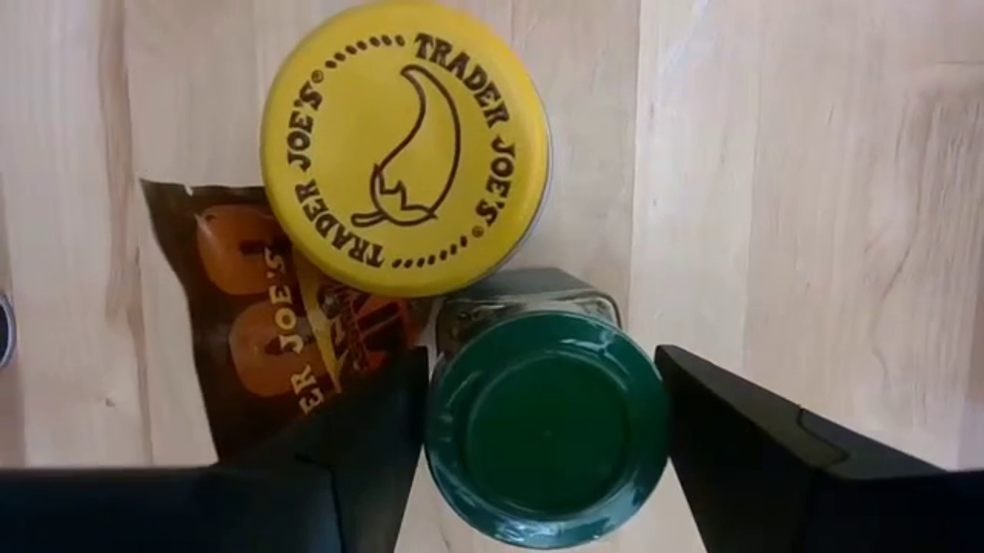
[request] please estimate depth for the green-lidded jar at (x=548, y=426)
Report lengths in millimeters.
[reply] 86
